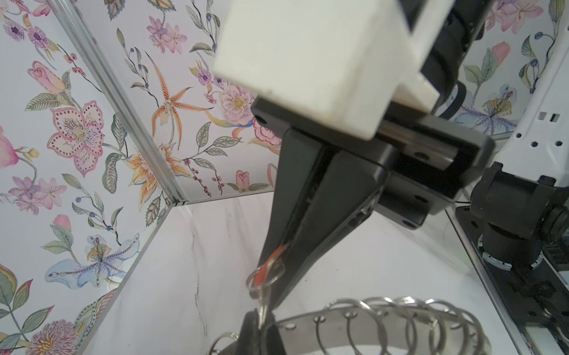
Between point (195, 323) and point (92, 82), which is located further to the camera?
point (92, 82)

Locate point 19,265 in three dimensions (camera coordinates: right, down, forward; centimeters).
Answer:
(-50.8, 15.8, 44.1)

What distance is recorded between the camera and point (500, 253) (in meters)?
0.400

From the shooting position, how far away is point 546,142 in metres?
0.319

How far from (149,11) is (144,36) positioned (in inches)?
2.20

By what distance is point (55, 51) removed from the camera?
55.2cm

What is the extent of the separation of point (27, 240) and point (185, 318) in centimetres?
34.6

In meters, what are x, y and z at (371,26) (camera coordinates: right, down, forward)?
(0.013, -0.022, 0.043)

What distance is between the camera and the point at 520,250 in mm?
383

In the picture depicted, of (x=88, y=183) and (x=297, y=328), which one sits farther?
(x=88, y=183)

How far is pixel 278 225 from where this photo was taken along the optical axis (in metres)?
0.120

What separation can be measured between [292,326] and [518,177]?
0.370 meters

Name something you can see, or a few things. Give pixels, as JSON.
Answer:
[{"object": "raised keyring", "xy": [301, 322]}]

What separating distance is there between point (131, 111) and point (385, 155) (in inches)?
31.01

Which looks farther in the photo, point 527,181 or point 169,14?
point 169,14

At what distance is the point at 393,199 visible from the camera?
0.146 metres

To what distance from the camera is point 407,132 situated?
0.371ft

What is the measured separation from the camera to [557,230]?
331mm
